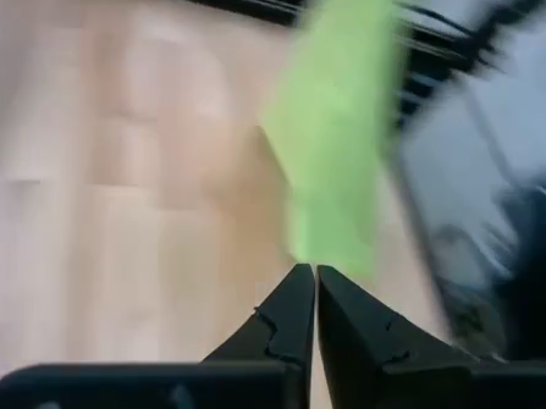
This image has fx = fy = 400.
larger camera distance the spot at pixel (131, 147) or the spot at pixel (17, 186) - The spot at pixel (131, 147)
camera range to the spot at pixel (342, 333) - 75 millimeters
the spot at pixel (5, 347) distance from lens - 246 millimeters
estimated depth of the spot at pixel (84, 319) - 272 millimeters
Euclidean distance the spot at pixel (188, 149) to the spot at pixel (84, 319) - 177 millimeters
